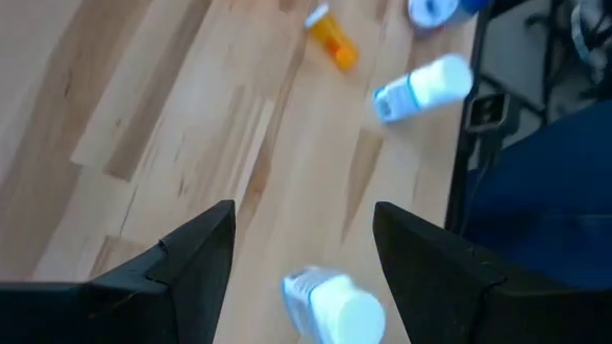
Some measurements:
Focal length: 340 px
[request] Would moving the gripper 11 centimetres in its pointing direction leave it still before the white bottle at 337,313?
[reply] no
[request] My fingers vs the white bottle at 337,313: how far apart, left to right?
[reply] 2.8 centimetres right
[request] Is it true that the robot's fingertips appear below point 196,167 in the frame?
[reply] yes
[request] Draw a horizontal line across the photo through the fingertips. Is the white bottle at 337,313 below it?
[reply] yes
